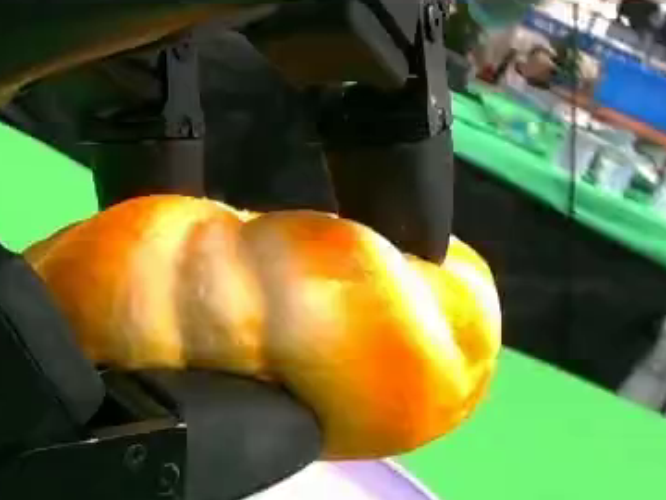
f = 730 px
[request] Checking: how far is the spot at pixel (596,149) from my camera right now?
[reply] 998 millimetres or so.
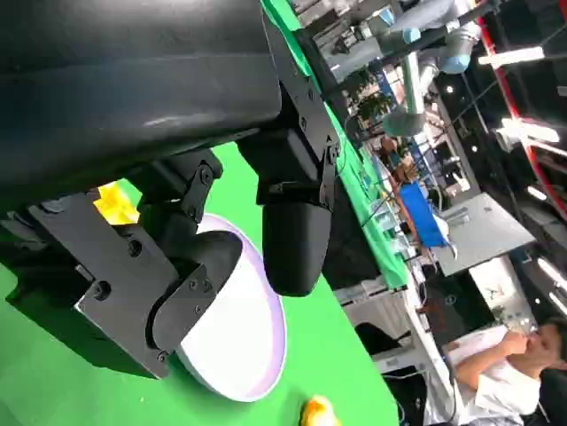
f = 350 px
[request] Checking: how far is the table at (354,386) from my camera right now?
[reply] 651 millimetres or so.
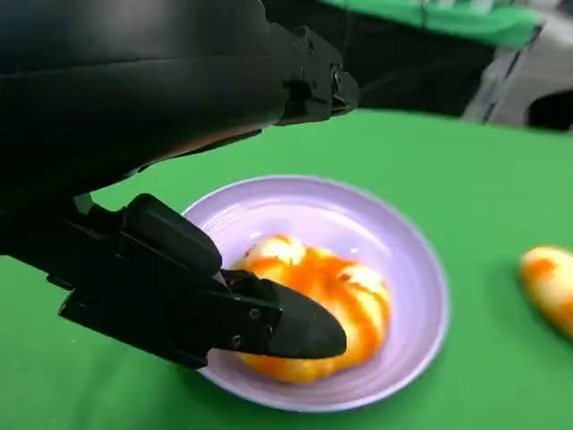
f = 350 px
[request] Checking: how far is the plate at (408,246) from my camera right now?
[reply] 298 millimetres or so.
